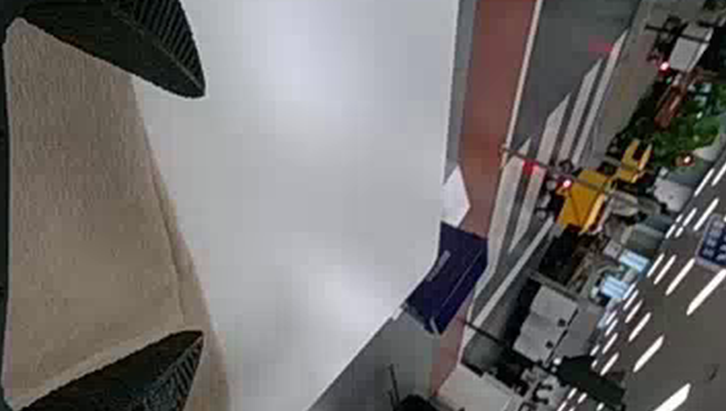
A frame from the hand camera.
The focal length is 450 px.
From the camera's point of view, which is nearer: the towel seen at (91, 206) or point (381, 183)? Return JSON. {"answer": "towel seen at (91, 206)"}
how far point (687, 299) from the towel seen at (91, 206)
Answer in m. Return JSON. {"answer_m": 7.43}
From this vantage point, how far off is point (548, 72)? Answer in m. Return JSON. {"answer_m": 3.57}
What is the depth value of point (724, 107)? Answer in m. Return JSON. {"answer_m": 6.92}
